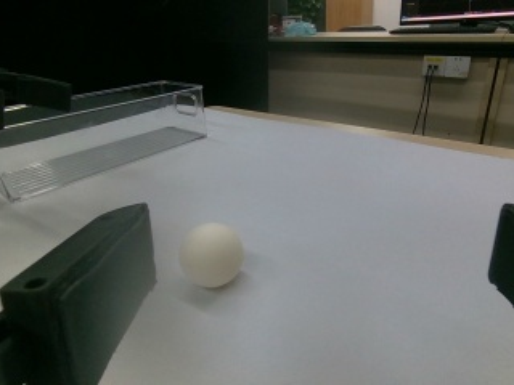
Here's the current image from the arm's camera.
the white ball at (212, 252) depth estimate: 0.206 m
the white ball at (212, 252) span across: 0.037 m
